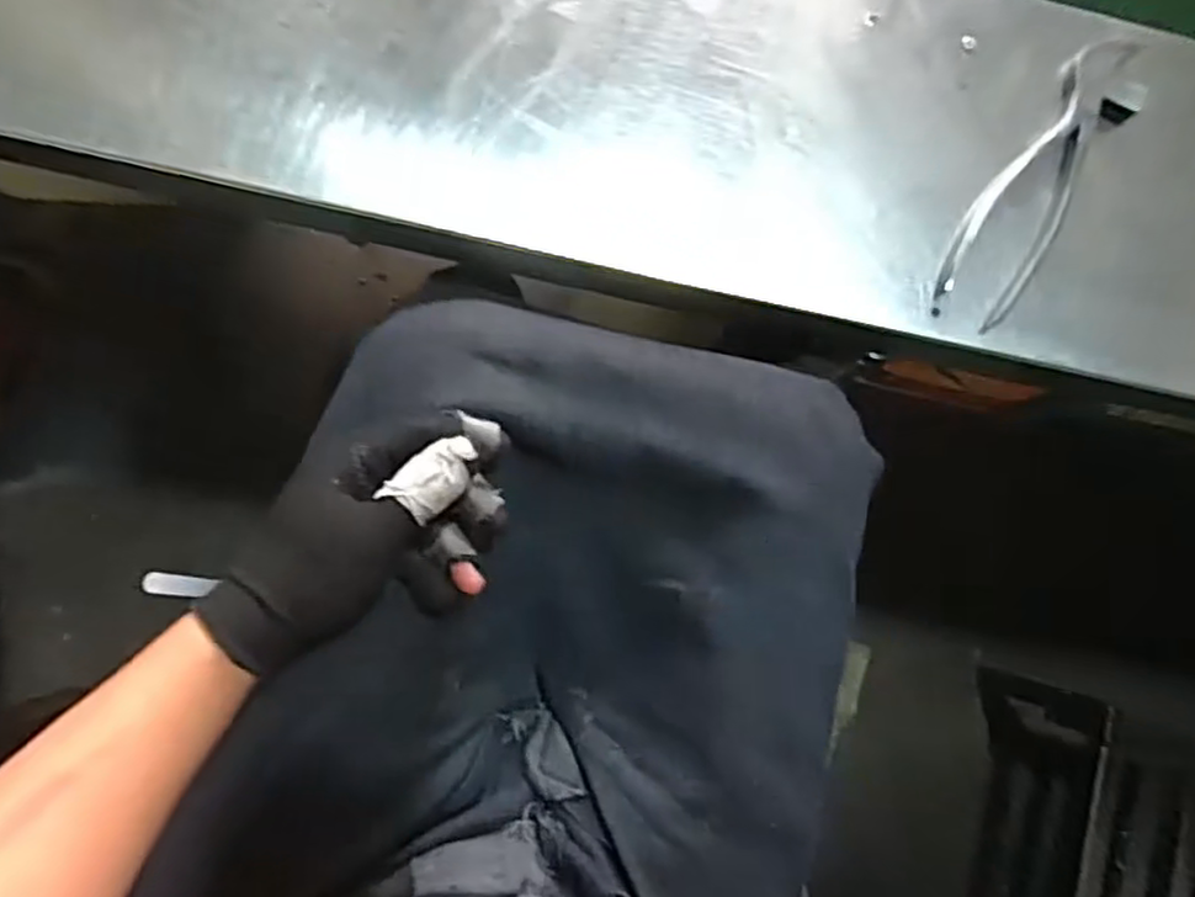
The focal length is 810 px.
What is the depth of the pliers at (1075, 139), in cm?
45.9
